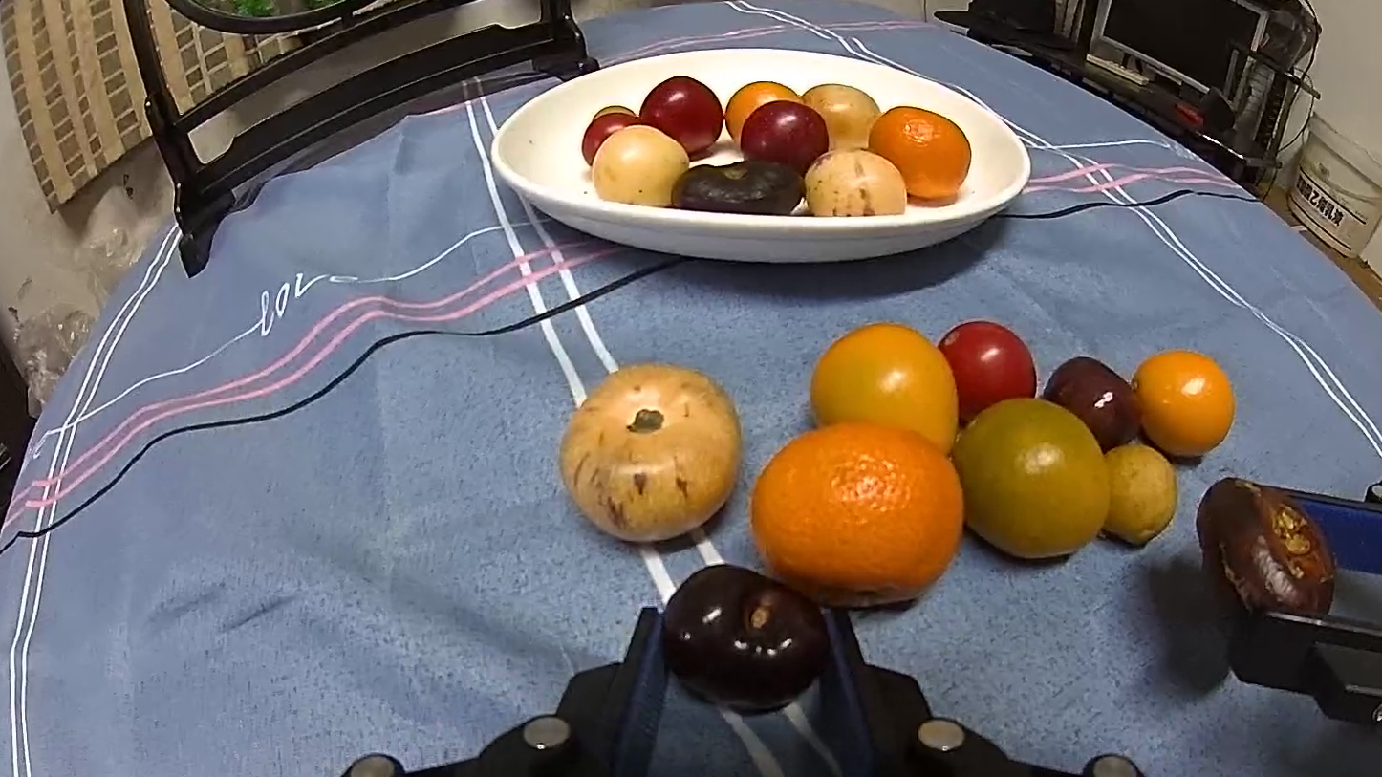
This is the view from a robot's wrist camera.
The real-world width of the tan fruit near column 653, row 442 is close to 42 millimeters.
The small red fruit near column 680, row 106 is at a depth of 234 millimeters.
